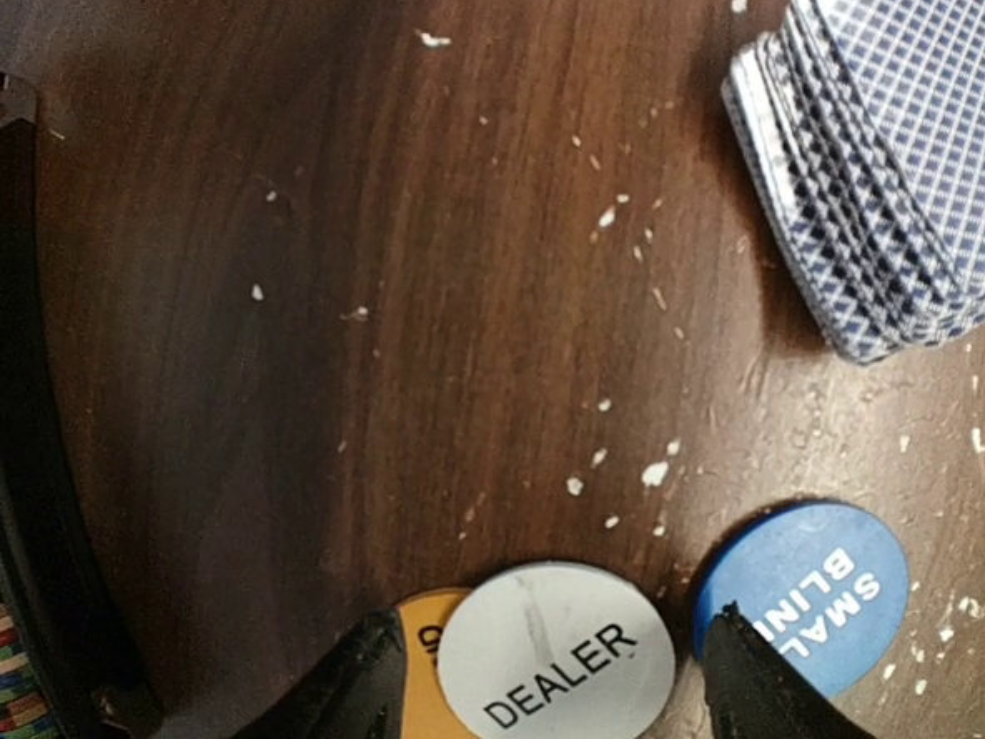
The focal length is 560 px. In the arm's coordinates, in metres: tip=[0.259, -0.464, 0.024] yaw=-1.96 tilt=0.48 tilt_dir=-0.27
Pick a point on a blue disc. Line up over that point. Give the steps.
Blue disc: at (816, 573)
Where the gripper would land: (555, 631)
Gap right in the picture ≈ 0.052 m
Gap up in the picture ≈ 0.008 m
Picture right, in the arm's axes = (cos(yaw), sin(yaw)) = (cos(-1.96), sin(-1.96)) = (-0.379, -0.925)
Picture up, in the arm's axes = (-sin(yaw), cos(yaw)) = (0.925, -0.379)
Move = gap right × picture right + gap up × picture up = 0.052 × (-0.379, -0.925) + 0.008 × (0.925, -0.379) = (-0.012, -0.051) m
Goal = tip + move = (0.259, -0.464) + (-0.012, -0.051) = (0.247, -0.515) m
Length of the move = √((-0.012)² + (-0.051)²) = 0.052 m
Already lined up (within 0.02 m)? 0.052 ≥ 0.02, so no
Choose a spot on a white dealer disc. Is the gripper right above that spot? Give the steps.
White dealer disc: at (556, 648)
Where the gripper would land: (555, 631)
Gap right in the picture ≈ 0.000 m
Gap up in the picture ≈ -0.004 m
Picture right, in the arm's axes = (cos(yaw), sin(yaw)) = (cos(-1.96), sin(-1.96)) = (-0.379, -0.925)
Picture up, in the arm's axes = (-sin(yaw), cos(yaw)) = (0.925, -0.379)
Move = gap right × picture right + gap up × picture up = 0.000 × (-0.379, -0.925) + (-0.004) × (0.925, -0.379) = (-0.004, 0.002) m
Goal = tip + move = (0.259, -0.464) + (-0.004, 0.002) = (0.255, -0.462) m
Length of the move = √((-0.004)² + 0.002²) = 0.004 m
Lined up (within 0.02 m)? 0.004 < 0.02, so yes
